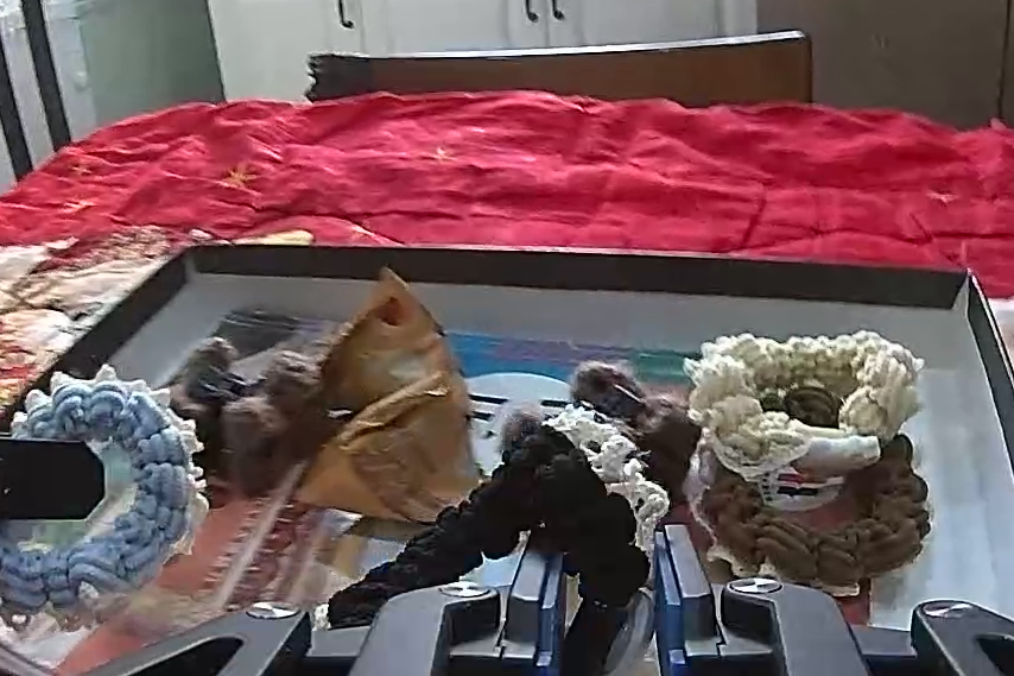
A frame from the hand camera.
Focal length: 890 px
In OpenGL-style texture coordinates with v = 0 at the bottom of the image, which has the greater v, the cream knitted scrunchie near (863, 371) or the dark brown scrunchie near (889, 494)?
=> The cream knitted scrunchie
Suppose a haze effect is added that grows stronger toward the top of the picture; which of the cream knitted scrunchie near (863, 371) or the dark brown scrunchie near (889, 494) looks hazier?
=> The cream knitted scrunchie
